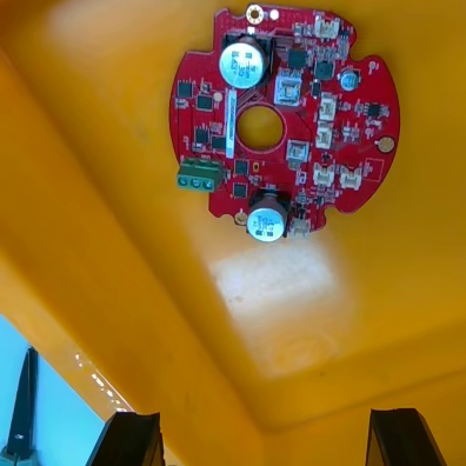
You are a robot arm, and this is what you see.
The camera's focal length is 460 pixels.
(1) The red circuit board: how wide? In cm, please. No need to be exact. Use a full sentence.
Solution: The estimated width of the red circuit board is 9 cm.
